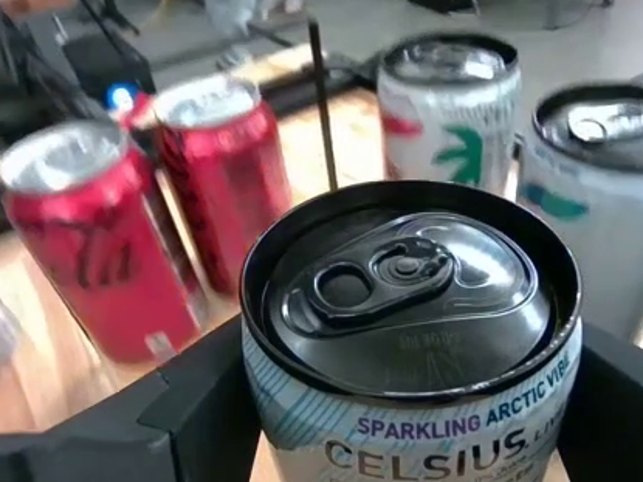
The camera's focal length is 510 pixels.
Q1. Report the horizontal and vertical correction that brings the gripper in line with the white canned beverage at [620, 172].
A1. 5.9 cm right / 2.6 cm up.

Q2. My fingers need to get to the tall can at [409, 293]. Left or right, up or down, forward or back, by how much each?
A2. 0.4 cm left / 2.1 cm up / 2.5 cm back.

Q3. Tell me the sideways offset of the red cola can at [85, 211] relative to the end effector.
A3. 13.0 cm left.

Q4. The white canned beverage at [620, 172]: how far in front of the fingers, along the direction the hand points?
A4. Approx. 4.0 cm.

